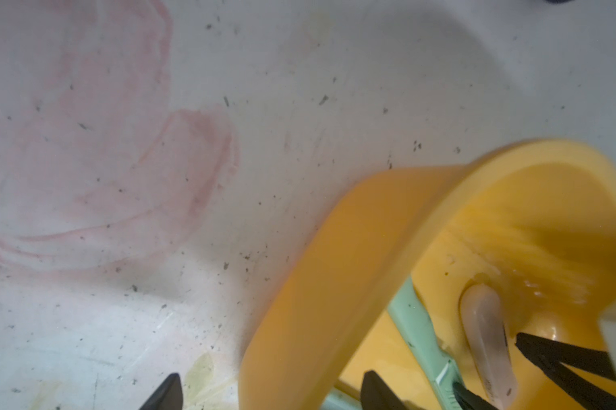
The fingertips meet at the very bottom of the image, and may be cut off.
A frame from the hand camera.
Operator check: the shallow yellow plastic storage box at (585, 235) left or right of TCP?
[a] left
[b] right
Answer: [b] right
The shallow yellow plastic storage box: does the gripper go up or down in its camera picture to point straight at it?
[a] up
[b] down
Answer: [a] up
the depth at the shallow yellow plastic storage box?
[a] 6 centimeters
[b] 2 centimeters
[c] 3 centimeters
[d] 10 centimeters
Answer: [d] 10 centimeters
